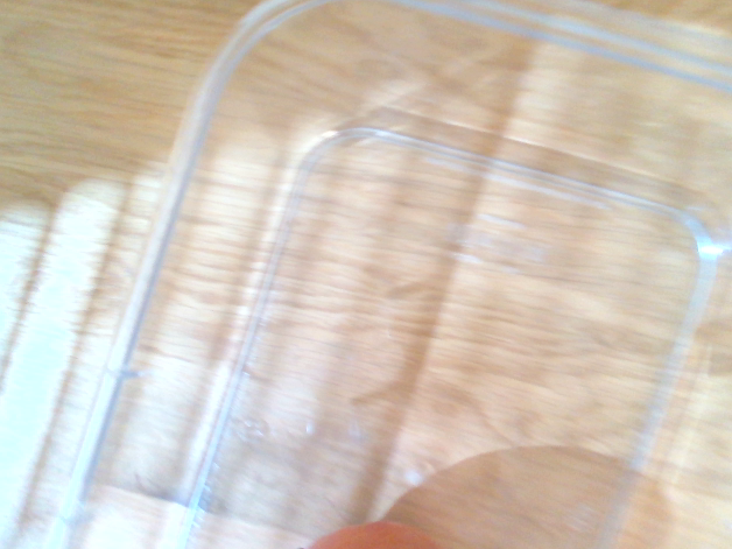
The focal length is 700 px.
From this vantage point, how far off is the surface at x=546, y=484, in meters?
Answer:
The surface at x=546, y=484 sits about 0.244m away.
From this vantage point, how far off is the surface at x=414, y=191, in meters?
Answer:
Close to 0.248m.
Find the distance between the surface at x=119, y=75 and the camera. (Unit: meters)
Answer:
0.253m or so.
